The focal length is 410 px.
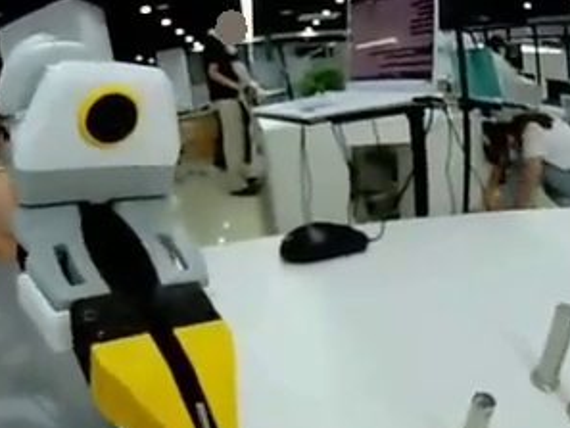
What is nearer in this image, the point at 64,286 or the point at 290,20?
the point at 64,286

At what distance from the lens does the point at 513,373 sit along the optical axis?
0.27 meters

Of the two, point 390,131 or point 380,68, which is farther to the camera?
point 390,131

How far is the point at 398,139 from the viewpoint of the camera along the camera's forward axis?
1.97 metres

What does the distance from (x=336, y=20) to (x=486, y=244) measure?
563.2cm

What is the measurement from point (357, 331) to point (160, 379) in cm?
26.2

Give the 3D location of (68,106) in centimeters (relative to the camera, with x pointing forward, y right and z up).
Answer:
(14.0, -8.1, 4.7)

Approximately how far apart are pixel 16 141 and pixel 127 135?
49 mm

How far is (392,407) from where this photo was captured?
0.819 ft

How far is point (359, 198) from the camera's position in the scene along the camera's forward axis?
8.390ft

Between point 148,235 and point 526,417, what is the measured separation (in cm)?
26.8

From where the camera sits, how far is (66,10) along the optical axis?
374.0 cm

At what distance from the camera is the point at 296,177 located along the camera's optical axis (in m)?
2.08

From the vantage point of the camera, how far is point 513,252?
46.7cm

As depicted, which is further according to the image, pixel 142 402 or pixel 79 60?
pixel 79 60

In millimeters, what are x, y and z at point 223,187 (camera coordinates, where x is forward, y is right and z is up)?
(4140, -615, 282)

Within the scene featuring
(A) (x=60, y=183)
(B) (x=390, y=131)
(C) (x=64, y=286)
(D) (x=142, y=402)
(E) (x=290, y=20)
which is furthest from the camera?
(E) (x=290, y=20)

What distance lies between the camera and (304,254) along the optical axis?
475 millimetres

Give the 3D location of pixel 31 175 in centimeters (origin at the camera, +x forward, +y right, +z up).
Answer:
(14.3, -10.1, 2.1)

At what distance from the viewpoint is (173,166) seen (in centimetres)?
18.8

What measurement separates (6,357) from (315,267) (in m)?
0.34

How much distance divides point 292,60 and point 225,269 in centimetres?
519.0

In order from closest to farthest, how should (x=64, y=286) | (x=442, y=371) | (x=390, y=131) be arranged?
(x=64, y=286)
(x=442, y=371)
(x=390, y=131)
